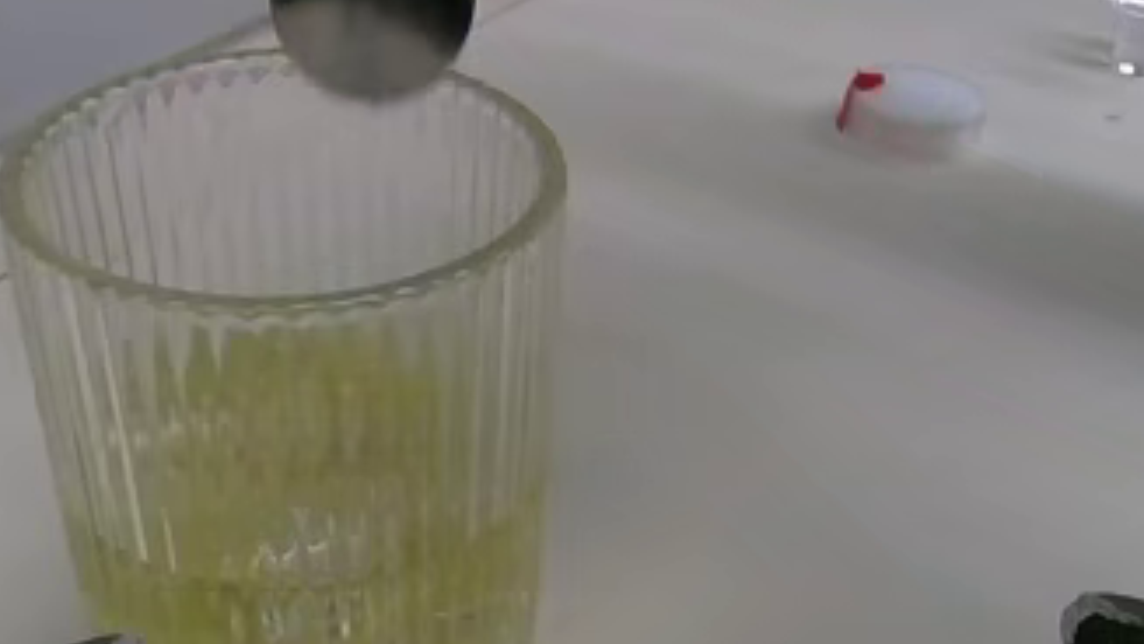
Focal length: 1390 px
estimated width of the white cap located at <921, 113> - 4 centimeters
